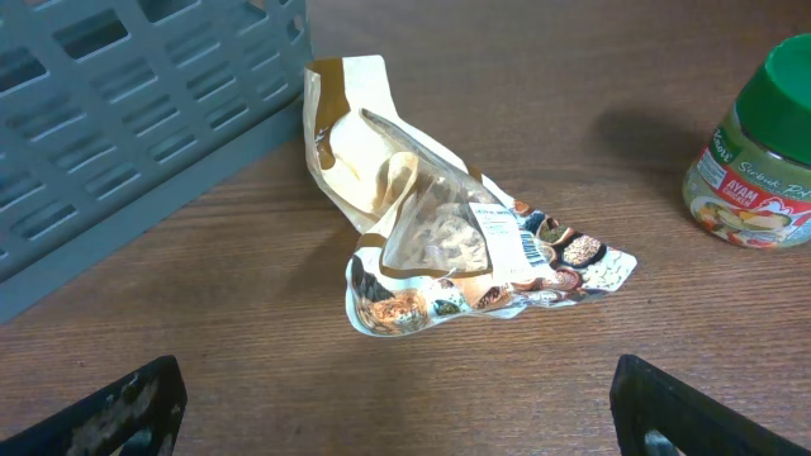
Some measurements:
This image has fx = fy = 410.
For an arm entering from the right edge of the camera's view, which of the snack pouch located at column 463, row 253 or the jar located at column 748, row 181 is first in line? the jar
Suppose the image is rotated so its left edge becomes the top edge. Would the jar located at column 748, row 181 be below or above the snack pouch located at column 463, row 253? below
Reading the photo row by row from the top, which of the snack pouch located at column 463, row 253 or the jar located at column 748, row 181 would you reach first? the jar
